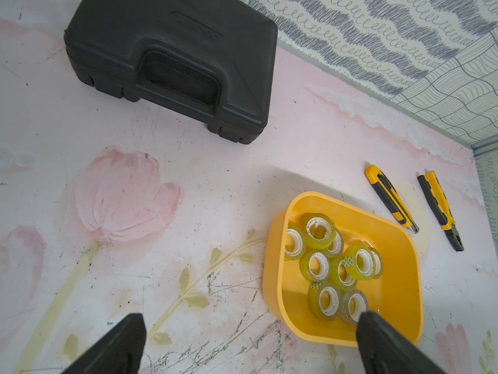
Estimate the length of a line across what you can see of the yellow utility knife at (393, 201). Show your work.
Physical span ≈ 15.7 cm
Opposite edges: (369, 166), (415, 233)
Span in the image = sqrt((415 - 369)^2 + (233 - 166)^2) = 81 px
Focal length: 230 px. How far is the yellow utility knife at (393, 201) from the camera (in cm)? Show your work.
Depth = focal length * physical span / span in the image = 230 * 15.7 / 81 = 44.6 cm
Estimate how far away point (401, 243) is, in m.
0.352
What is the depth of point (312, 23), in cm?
43.4
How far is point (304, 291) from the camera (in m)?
0.328
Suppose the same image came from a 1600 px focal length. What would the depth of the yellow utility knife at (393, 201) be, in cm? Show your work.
Depth = focal length * physical span / span in the image = 1600 * 15.7 / 81 = 310.1 cm
